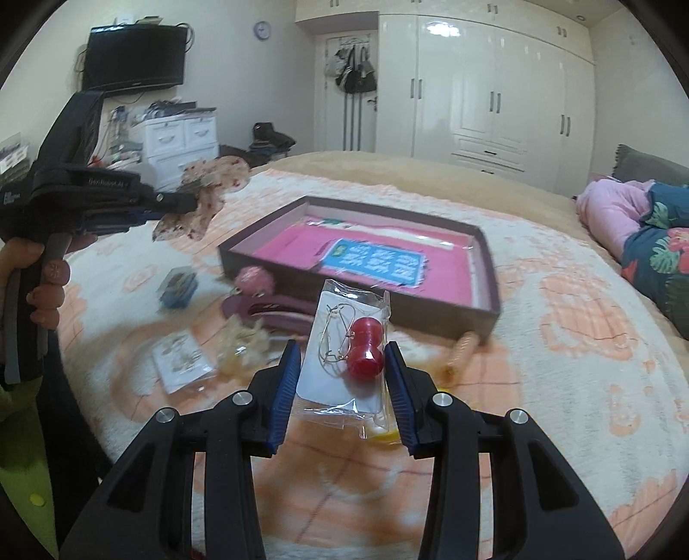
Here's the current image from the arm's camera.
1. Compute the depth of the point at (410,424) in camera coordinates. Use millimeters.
68 millimeters
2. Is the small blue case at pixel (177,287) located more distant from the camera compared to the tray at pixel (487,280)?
No
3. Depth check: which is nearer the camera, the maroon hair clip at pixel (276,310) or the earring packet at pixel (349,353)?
The earring packet
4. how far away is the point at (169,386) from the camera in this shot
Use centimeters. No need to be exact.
15 centimeters
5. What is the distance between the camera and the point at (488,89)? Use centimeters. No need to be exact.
173 centimeters
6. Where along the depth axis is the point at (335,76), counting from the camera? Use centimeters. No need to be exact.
258 centimeters
